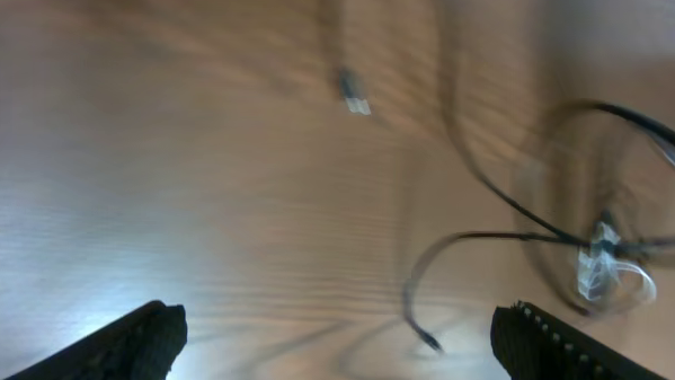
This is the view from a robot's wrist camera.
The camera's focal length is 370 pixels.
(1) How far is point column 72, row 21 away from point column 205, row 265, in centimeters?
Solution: 16.1 cm.
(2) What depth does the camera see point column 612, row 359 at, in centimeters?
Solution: 6.5 cm.
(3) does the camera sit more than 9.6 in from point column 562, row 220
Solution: Yep.
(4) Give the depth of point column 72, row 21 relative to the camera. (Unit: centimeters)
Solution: 19.1 cm.
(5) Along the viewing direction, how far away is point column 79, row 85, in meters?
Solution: 0.197 m.
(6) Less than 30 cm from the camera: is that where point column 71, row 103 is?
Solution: Yep.
